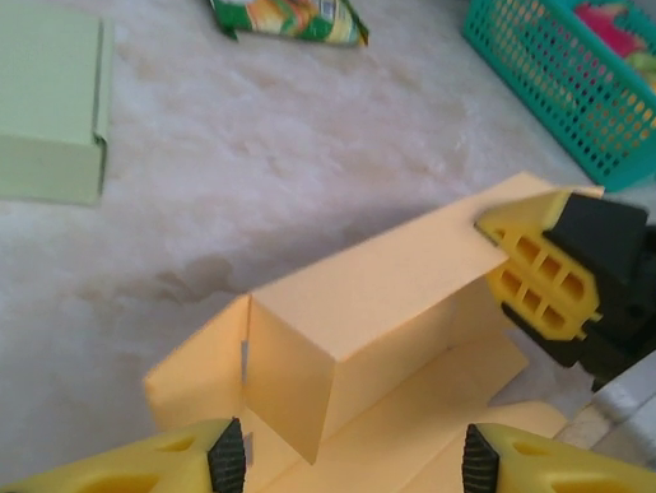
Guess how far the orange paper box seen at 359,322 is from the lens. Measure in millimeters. About 154 millimeters from the camera.
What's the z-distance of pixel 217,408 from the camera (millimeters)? Around 164 millimeters.
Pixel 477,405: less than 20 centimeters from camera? no
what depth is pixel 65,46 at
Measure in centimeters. It's roughly 26.6 centimeters from the lens.
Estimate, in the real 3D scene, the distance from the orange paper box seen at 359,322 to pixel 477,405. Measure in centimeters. About 16.1 centimeters.
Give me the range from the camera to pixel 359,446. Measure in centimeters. Maybe 23.7 centimeters.
